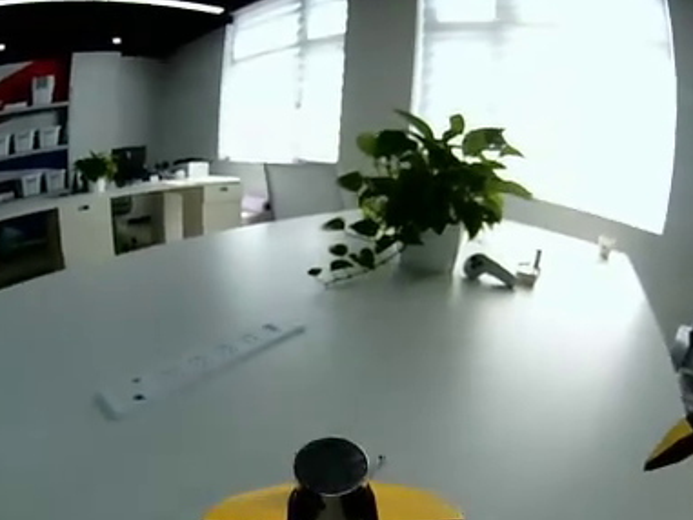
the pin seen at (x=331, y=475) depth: 0.09 m
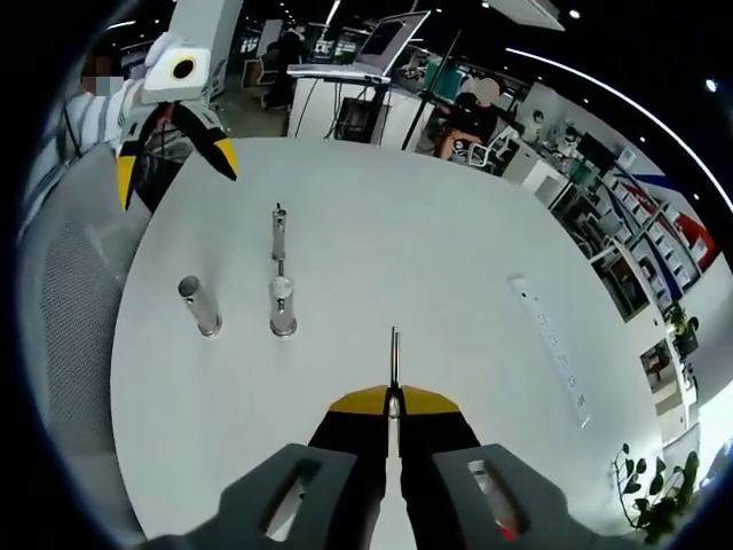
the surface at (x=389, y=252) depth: 0.32 m
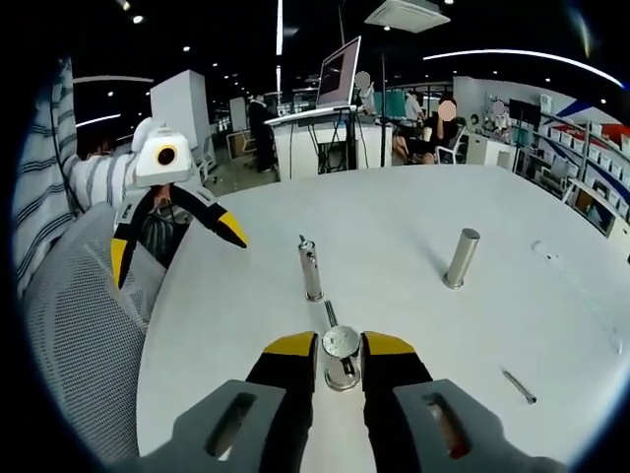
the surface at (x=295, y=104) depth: 4.16 m
